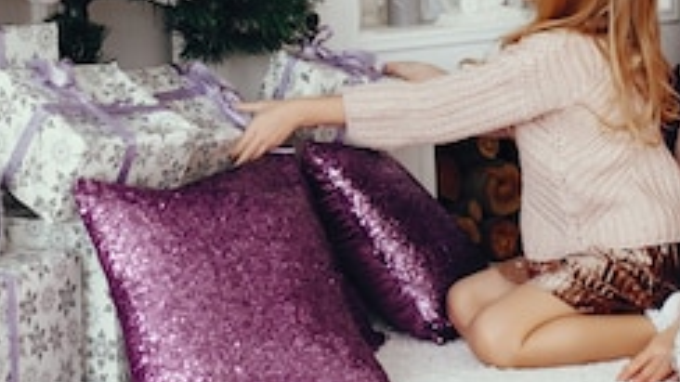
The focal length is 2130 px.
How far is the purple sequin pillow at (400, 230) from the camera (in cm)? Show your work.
Edges: (295, 152), (450, 321)
Real span: about 33.8 cm
Span in pixels = sqrt((450 - 295)^2 + (321 - 152)^2) = 229 px
Distance = focal length * real span / span in pixels = 2130 * 33.8 / 229 = 314.4 cm
